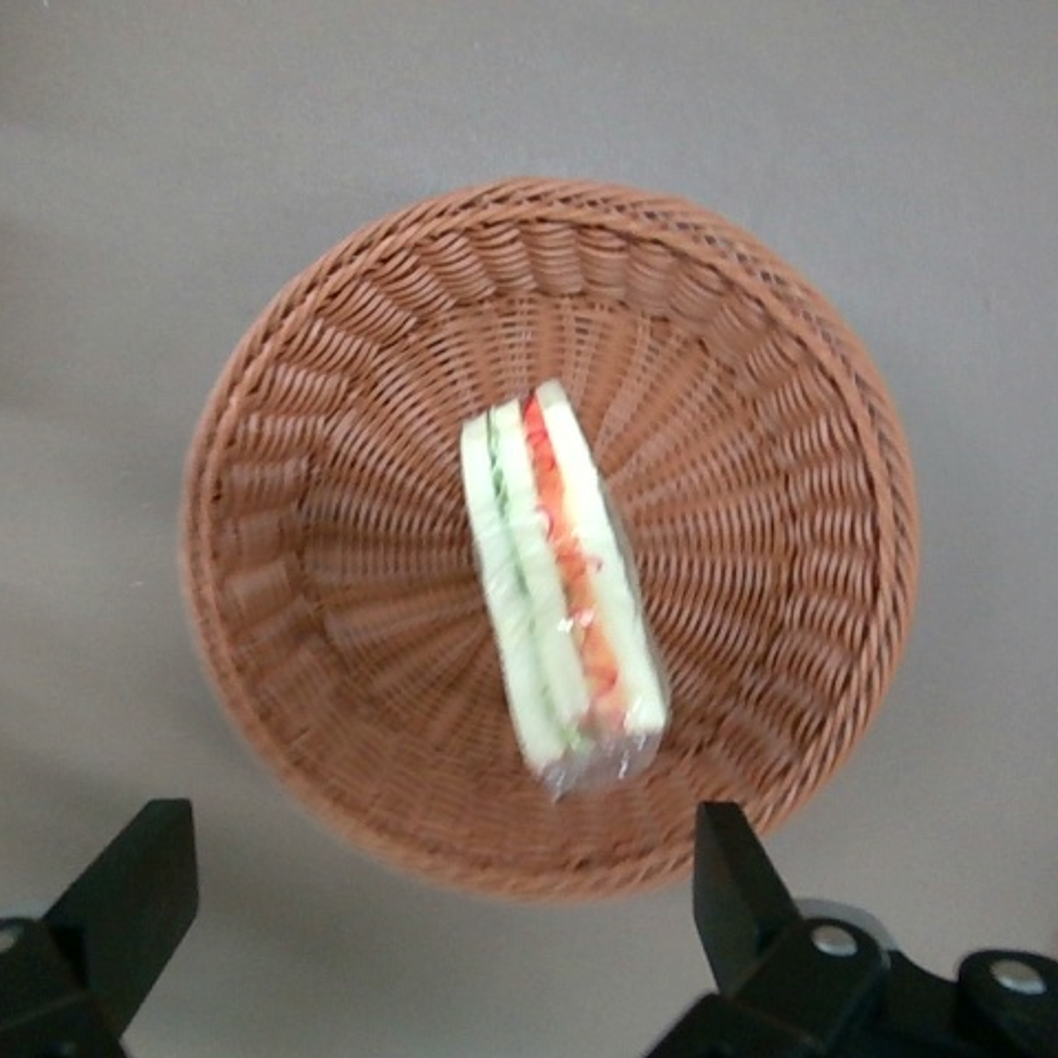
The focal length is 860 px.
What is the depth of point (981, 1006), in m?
0.091
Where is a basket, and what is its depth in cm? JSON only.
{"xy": [732, 406], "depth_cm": 36.5}
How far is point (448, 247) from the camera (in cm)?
33.0
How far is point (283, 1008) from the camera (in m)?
0.448
